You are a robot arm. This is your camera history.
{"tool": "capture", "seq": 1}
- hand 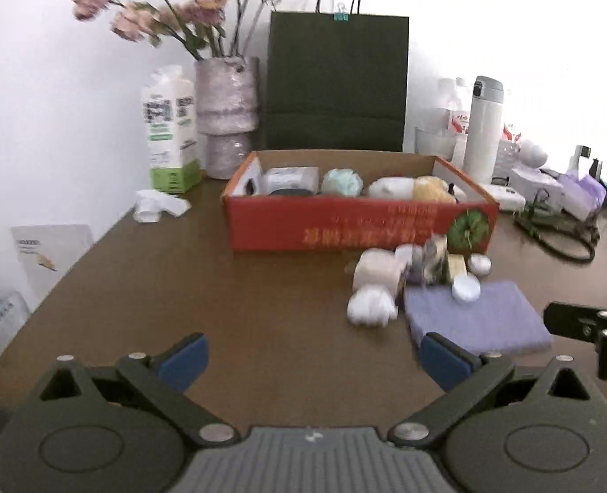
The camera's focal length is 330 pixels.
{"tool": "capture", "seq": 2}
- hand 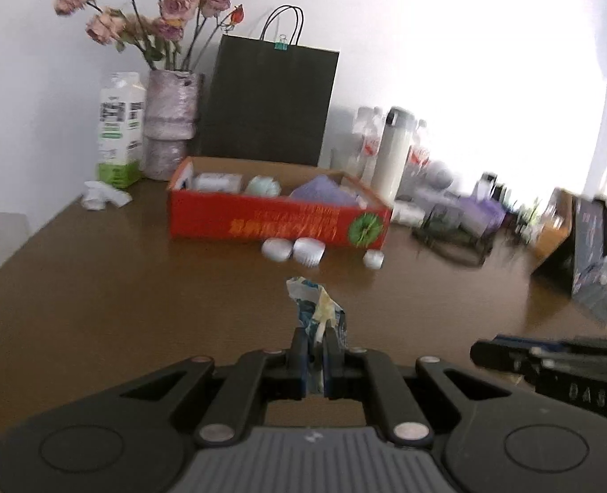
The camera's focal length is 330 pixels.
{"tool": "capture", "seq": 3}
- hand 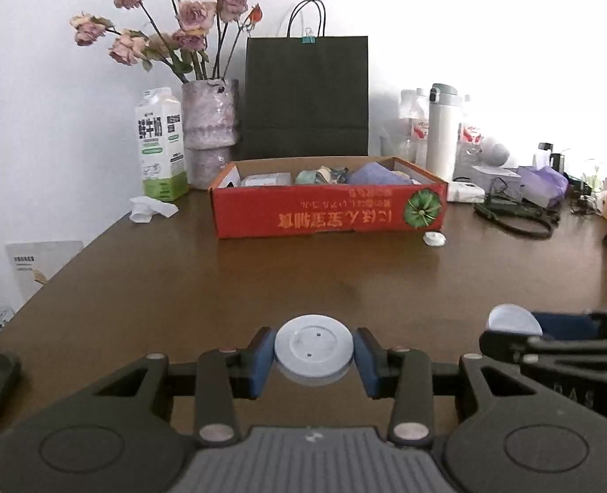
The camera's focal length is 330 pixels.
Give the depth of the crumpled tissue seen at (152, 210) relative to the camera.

Approximately 54.8 cm

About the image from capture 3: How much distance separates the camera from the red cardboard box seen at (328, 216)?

Approximately 43.8 cm

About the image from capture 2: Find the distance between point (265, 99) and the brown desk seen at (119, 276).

Approximately 46.4 cm

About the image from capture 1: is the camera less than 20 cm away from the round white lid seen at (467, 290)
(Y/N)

N

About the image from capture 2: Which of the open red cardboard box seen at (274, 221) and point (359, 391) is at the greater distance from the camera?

The open red cardboard box seen at (274, 221)

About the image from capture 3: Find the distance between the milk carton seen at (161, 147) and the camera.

Approximately 58.9 cm

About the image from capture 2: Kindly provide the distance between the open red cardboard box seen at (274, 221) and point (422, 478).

Approximately 42.7 cm

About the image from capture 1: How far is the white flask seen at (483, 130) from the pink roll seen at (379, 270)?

Approximately 41.6 cm

